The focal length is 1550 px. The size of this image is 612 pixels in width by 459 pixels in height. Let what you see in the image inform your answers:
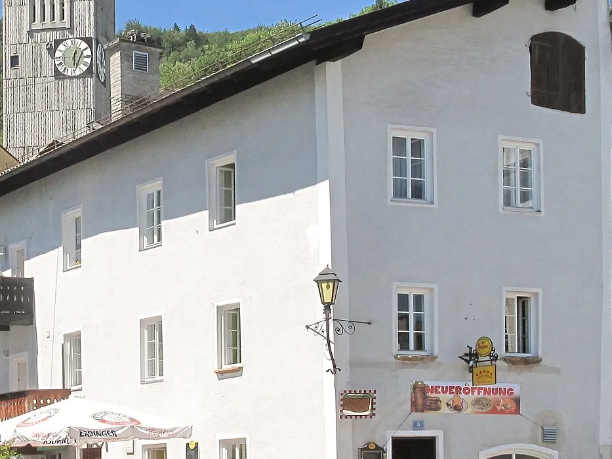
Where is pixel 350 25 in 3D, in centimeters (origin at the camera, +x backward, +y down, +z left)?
(-2575, -339, -74)

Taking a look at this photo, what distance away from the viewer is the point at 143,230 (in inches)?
1267

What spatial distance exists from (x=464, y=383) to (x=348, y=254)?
123 inches

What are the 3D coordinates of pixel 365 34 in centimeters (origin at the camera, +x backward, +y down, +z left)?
(-2635, -332, -102)

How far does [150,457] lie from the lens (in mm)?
31307

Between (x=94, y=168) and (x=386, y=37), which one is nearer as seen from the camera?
(x=386, y=37)

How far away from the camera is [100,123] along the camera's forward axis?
36.2m

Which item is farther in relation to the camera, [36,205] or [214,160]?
[36,205]

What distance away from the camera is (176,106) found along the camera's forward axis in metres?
29.9

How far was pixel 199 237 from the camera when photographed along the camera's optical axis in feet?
98.1

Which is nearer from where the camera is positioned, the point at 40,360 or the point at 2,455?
the point at 2,455

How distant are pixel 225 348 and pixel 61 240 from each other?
27.5 feet

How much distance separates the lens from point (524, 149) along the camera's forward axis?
2876 cm

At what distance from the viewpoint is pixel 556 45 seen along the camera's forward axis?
29.3 meters

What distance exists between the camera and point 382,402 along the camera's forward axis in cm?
2621

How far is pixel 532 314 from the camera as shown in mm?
28341

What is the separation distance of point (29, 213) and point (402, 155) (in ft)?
46.4

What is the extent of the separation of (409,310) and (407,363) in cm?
97

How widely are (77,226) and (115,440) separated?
9027mm

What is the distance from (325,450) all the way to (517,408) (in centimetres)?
383

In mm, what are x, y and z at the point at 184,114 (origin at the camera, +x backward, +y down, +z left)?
(-30332, -2259, 2382)
